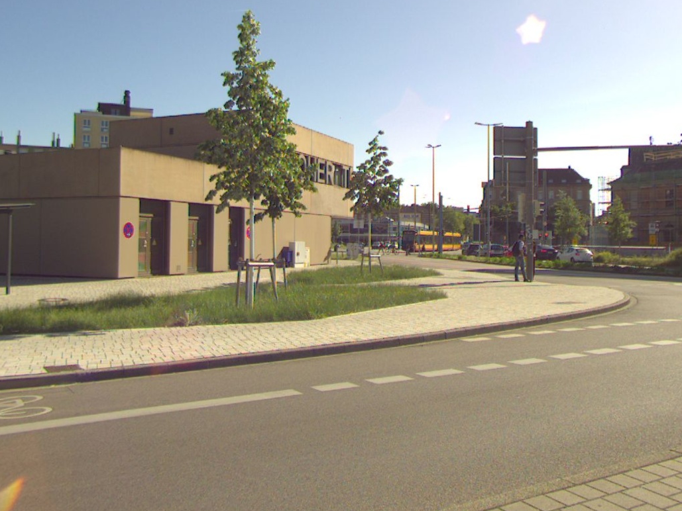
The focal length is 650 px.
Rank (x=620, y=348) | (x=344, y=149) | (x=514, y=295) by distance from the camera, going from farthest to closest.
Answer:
(x=344, y=149)
(x=514, y=295)
(x=620, y=348)

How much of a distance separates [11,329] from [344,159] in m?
32.8

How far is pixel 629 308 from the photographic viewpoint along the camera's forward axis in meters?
13.8

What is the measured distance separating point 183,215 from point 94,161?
4.38 meters

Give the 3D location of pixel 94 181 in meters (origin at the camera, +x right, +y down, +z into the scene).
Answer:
(-8.93, -2.58, 23.28)

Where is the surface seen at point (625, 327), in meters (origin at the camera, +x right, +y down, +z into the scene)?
(4.59, 1.11, 10.74)

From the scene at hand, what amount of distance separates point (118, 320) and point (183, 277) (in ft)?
37.1

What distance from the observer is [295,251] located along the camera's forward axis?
114 ft

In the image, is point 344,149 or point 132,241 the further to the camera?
point 344,149

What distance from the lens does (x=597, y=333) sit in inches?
394

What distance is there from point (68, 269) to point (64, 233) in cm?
127

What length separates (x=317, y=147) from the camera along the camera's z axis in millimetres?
38230

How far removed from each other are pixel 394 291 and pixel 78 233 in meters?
13.2

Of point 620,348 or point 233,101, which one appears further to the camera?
point 233,101

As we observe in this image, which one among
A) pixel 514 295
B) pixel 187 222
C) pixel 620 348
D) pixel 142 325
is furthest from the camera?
pixel 187 222

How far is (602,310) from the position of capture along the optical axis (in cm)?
1349

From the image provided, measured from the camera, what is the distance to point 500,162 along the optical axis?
26.5 m

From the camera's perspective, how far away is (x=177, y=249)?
2627cm

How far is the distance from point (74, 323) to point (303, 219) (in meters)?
26.1

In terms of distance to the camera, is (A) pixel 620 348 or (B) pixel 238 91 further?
(B) pixel 238 91

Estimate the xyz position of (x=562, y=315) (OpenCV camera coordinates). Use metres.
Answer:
(4.20, 1.09, 12.61)

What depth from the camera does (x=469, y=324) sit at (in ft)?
35.6

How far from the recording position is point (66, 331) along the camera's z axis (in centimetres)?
1025
